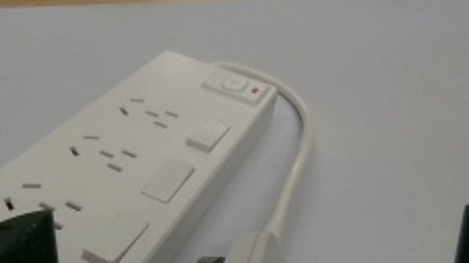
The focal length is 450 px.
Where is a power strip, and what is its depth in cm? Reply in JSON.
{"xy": [127, 172], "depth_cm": 21.5}
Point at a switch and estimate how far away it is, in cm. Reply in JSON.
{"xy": [116, 237], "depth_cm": 18.3}
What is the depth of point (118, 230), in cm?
18.6
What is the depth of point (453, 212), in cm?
25.9
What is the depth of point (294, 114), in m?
0.316
